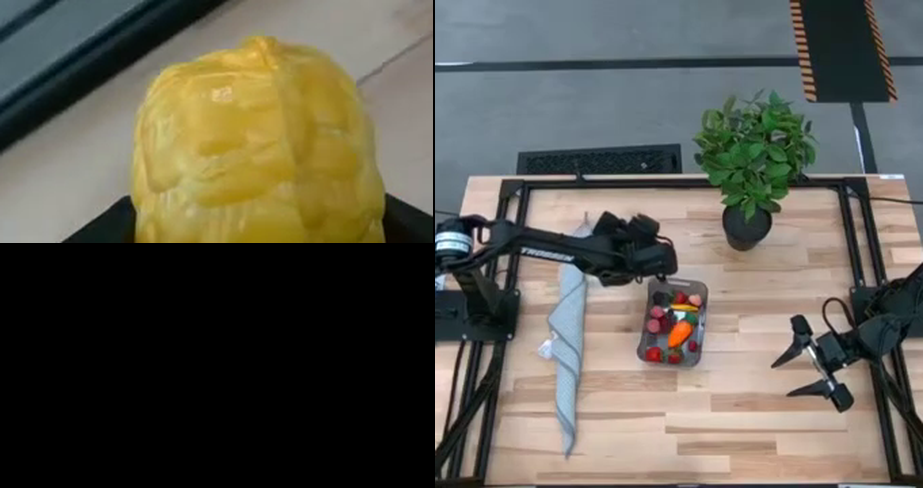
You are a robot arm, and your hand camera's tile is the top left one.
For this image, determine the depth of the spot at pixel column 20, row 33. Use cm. Roughly 189.5 centimeters.
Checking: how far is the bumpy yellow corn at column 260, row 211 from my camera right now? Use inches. Roughly 3.3 inches.
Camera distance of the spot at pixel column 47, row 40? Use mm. Roughly 1811 millimeters.
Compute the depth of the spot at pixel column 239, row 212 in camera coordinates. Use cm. Roughly 8.3 centimeters.
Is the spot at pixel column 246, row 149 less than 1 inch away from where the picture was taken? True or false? False.
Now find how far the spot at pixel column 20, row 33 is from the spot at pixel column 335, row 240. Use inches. Roughly 78.0 inches.
